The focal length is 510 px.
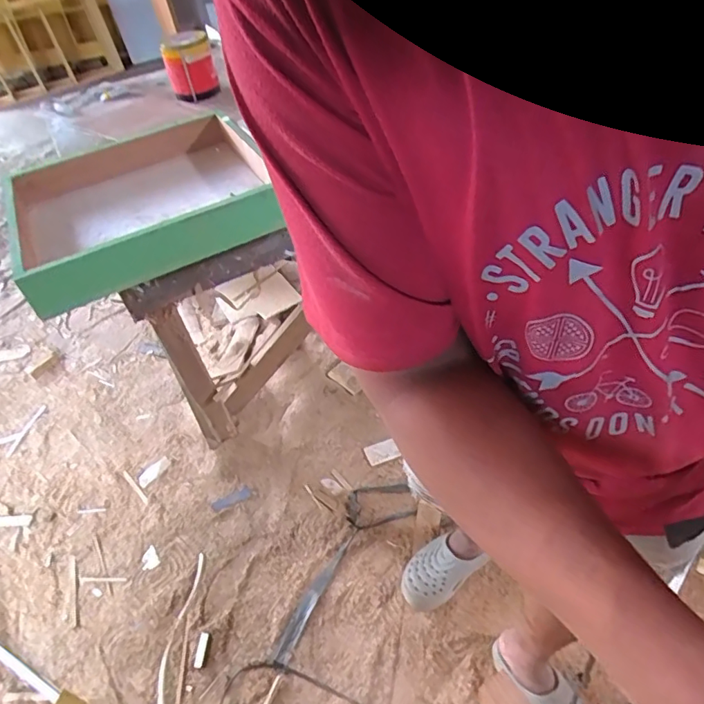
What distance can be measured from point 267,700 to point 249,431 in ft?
2.29

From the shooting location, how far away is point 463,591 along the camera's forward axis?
4.116 feet

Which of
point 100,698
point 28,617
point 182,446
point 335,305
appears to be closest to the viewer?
point 335,305

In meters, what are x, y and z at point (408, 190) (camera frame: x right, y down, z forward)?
(0.028, -0.080, 0.254)

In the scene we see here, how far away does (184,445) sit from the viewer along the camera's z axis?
1581 mm

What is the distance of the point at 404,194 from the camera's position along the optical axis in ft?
0.84

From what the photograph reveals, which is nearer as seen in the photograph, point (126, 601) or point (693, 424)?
point (693, 424)

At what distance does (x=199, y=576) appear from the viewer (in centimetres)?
133.6

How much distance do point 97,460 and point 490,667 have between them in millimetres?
1264

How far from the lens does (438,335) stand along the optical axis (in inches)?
12.98

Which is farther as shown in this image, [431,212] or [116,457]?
[116,457]

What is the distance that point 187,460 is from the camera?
5.083 feet

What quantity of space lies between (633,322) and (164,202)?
1.12 m

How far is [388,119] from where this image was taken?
0.746 feet

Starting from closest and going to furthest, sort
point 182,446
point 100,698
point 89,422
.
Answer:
point 100,698
point 182,446
point 89,422

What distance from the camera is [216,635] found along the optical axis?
123.7 centimetres

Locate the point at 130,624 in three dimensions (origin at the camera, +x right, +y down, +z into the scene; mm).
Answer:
(-552, 679, 1271)

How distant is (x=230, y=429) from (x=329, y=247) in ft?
4.33

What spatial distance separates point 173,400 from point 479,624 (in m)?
1.16

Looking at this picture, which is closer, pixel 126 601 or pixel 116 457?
pixel 126 601

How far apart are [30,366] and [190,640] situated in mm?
1286

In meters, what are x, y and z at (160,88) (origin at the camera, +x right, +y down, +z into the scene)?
(-0.673, -0.929, 1.797)

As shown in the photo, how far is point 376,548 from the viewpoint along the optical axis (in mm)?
1350
